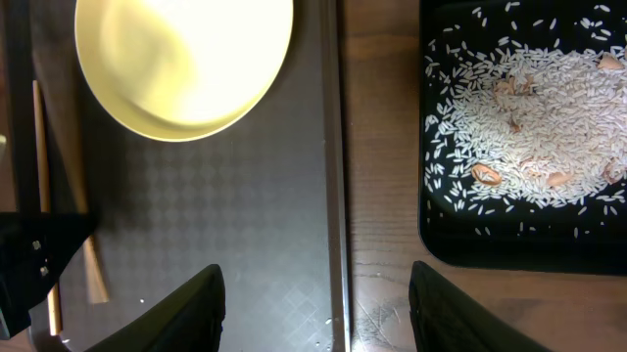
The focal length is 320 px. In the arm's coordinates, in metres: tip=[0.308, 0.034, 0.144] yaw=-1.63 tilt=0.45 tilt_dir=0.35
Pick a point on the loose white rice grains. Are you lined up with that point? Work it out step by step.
Loose white rice grains: pixel (529, 109)
Going straight down, the gripper lands at: (348, 217)
Error right in the picture ≈ 0.121 m
Error up in the picture ≈ 0.078 m
Picture right, in the arm's axes = (cos(yaw), sin(yaw)) = (cos(-1.63), sin(-1.63)) = (-0.059, -0.998)
Picture up, in the arm's axes = (-sin(yaw), cos(yaw)) = (0.998, -0.059)
Move = error right × picture right + error up × picture up = 0.121 × (-0.059, -0.998) + 0.078 × (0.998, -0.059) = (0.071, -0.125) m
New position = tip + move = (0.308, 0.034) + (0.071, -0.125) = (0.379, -0.091) m
Length of the move = √(0.071² + (-0.125)²) = 0.144 m
Lined up (within 0.02 m)? 0.144 ≥ 0.02, so no
